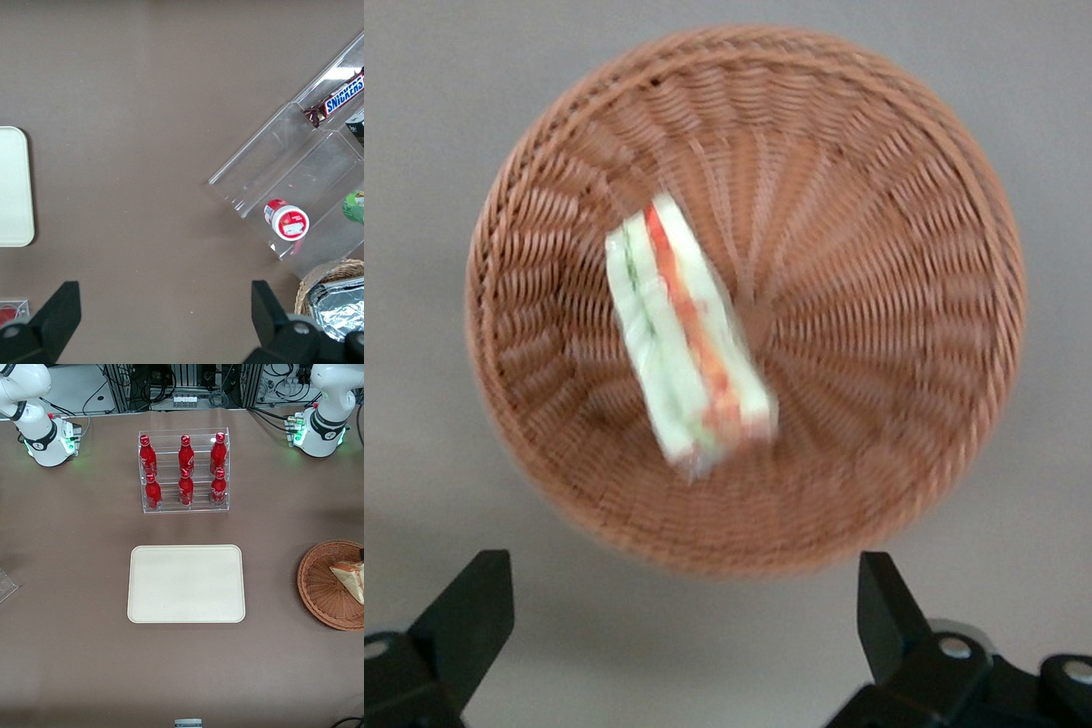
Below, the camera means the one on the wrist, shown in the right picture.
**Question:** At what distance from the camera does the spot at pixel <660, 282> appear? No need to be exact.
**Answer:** approximately 28 cm

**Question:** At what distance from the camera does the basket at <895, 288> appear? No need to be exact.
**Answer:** approximately 34 cm

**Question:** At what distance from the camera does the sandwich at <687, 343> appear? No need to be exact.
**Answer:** approximately 26 cm

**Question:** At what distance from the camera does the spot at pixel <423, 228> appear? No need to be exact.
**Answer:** approximately 35 cm

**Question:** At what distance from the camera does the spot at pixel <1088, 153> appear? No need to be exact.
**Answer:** approximately 33 cm

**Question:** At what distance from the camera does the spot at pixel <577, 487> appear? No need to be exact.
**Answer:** approximately 34 cm

